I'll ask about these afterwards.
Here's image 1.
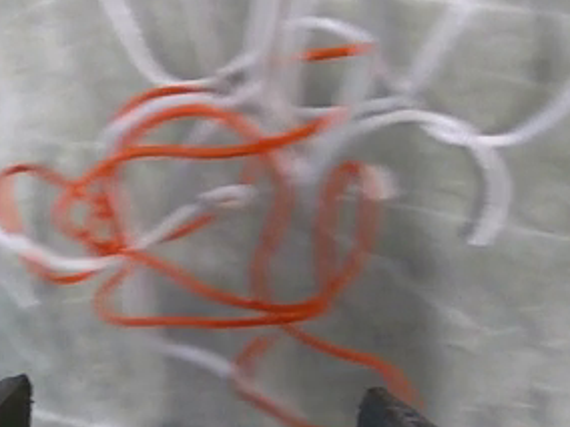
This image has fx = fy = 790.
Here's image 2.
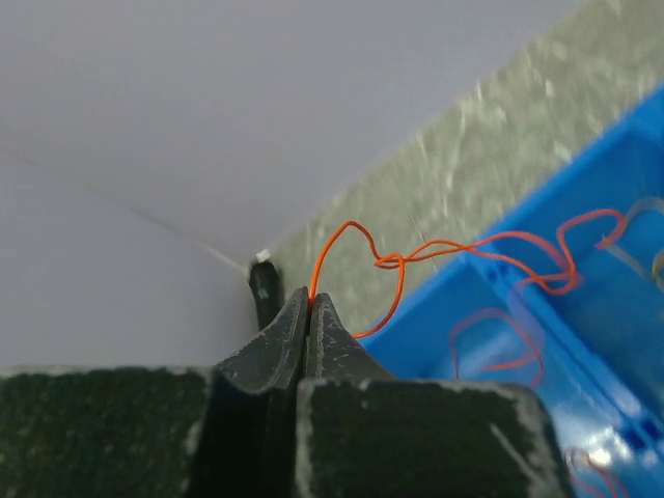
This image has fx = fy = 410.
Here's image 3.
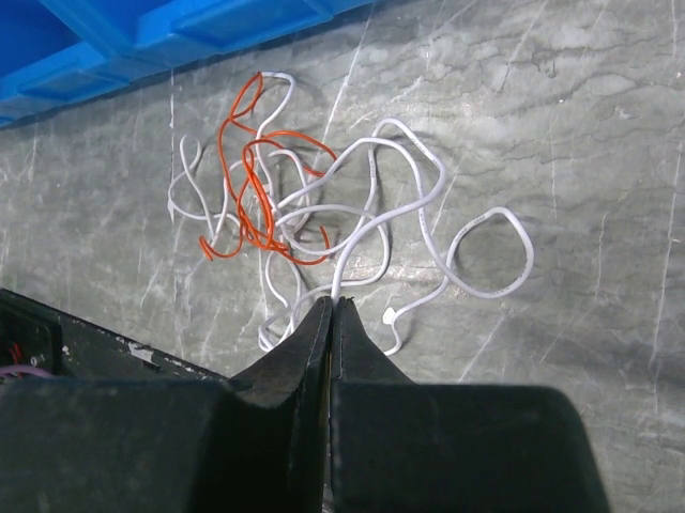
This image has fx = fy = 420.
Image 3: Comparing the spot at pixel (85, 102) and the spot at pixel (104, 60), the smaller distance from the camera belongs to the spot at pixel (104, 60).
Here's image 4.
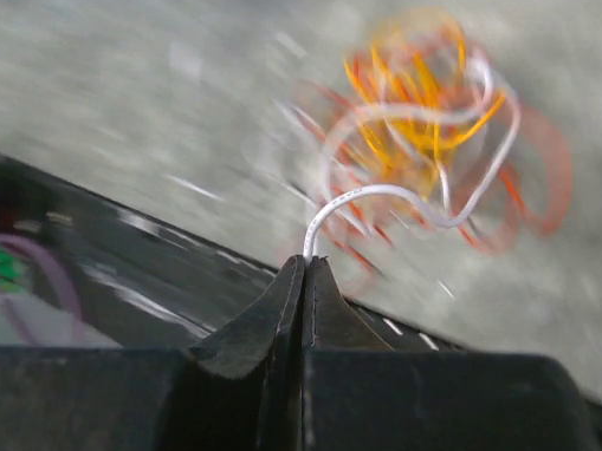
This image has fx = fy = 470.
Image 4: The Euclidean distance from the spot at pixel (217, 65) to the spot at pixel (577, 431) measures 29.8 cm.
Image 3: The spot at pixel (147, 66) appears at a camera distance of 24.1 cm.
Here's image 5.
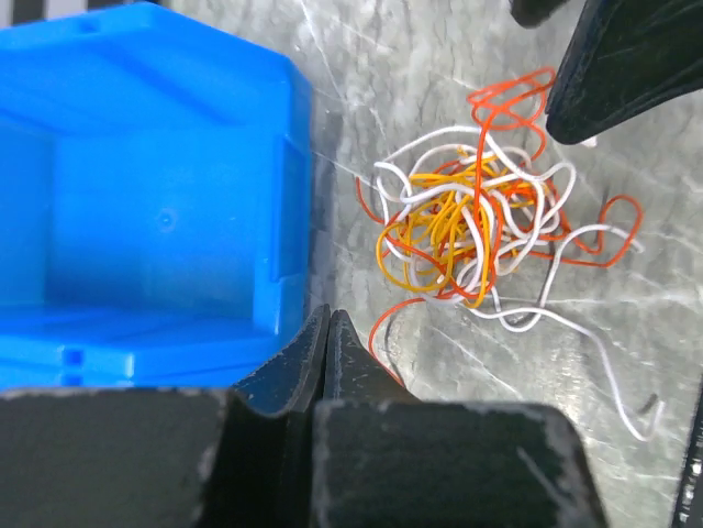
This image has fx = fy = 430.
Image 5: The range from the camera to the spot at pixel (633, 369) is 21.7 cm.
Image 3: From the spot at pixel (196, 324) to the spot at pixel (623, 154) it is 27.4 cm.
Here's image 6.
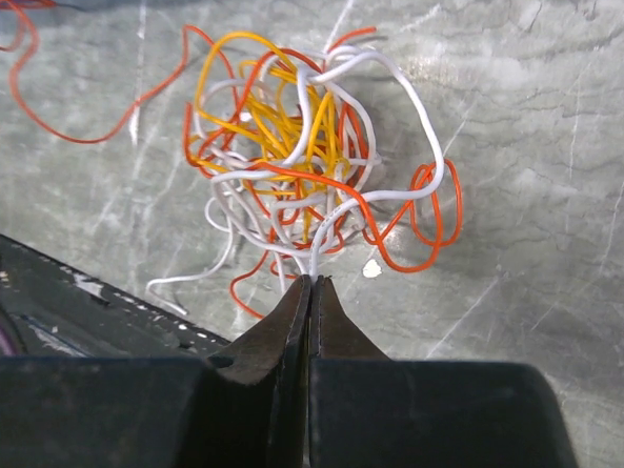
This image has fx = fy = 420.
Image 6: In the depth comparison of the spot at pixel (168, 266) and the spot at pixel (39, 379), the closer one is the spot at pixel (39, 379).
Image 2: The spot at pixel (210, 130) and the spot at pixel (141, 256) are 20.8 cm apart.
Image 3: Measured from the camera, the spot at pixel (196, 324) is 30.2 cm away.
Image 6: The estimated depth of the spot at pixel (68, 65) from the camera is 28.8 cm.
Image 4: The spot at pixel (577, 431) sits 3.0 cm from the camera.
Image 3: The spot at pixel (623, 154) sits 16.6 cm from the camera.
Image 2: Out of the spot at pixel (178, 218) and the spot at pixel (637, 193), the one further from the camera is the spot at pixel (178, 218).
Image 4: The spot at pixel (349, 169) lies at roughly 25.3 cm from the camera.
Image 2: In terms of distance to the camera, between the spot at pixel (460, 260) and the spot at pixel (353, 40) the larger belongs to the spot at pixel (353, 40).
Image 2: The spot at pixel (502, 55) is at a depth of 54.4 cm.
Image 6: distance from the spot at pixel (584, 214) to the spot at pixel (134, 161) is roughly 25.4 cm
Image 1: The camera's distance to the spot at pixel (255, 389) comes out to 19.8 cm.
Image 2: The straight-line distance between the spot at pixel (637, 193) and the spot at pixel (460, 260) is 16.7 cm.
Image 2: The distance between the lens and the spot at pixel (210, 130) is 55.4 cm.
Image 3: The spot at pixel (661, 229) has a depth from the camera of 16.4 cm.
